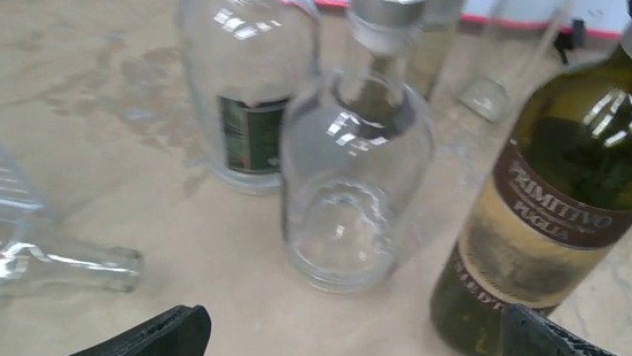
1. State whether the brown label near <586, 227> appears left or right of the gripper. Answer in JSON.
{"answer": "right"}
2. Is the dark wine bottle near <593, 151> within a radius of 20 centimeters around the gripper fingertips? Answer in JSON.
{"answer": true}
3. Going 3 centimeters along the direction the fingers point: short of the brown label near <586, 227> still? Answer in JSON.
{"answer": true}
